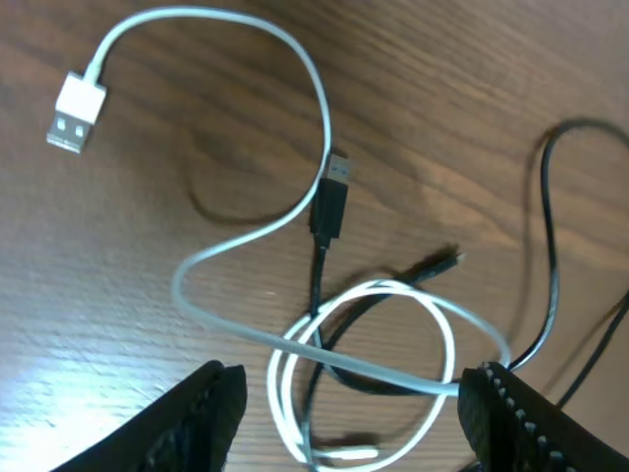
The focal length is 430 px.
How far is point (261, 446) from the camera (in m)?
0.207
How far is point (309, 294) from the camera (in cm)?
21.2
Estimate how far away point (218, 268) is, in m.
0.192
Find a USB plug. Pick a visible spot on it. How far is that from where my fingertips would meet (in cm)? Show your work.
Where the fingertips would meet: at (350, 387), depth ≈ 9.5 cm
USB plug: at (81, 97), depth ≈ 16.4 cm
Ahead = object depth − fingertip depth = 16.4 − 9.5 = 6.9 cm
Right of the fingertips ≈ -10.5 cm
Down from the fingertips ≈ -8.8 cm
Distance = √(ahead² + right² + down²) = √(6.9² + (-10.5)² + (-8.8)²) = 15.3 cm
